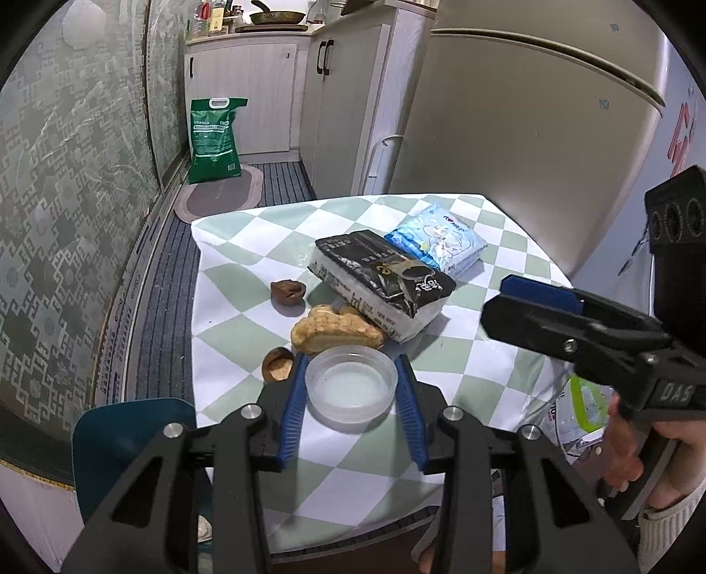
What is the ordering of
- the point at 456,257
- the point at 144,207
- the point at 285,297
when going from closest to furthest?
1. the point at 285,297
2. the point at 456,257
3. the point at 144,207

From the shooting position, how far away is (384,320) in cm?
13.2

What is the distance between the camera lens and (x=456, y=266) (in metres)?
0.18

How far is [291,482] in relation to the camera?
0.09 m

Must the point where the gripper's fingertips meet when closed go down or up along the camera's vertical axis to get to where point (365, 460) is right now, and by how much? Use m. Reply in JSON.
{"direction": "down", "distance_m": 0.036}

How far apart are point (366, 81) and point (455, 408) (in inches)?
23.38

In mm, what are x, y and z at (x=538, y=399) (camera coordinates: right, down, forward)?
(126, 71, 138)

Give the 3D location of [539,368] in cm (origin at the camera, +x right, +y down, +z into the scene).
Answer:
(12.5, 5.0, 14.2)

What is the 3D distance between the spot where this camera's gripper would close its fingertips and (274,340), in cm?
4.1

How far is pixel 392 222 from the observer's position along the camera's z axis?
219 millimetres

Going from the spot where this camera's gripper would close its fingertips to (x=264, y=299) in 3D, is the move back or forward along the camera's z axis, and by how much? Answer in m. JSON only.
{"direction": "forward", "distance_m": 0.025}

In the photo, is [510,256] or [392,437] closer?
[392,437]

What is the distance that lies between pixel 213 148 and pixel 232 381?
4.210 feet

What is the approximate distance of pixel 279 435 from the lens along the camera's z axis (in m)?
0.07

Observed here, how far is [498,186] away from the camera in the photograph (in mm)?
277

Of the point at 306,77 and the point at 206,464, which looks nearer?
the point at 206,464

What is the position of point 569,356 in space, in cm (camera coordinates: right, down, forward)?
(7.8, 2.3, 7.1)

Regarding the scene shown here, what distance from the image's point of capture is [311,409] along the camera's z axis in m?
0.11

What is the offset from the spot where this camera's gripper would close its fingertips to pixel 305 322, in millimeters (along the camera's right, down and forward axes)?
(-22, -20, 1)

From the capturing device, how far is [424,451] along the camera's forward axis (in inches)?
2.60

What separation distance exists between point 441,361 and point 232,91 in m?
1.40

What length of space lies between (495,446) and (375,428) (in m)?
0.05

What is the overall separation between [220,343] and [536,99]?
1.170 ft

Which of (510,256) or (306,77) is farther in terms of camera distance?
(306,77)

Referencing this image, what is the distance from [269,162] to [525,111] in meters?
1.36

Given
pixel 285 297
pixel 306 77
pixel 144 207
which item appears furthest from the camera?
pixel 306 77

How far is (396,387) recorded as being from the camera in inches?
4.26
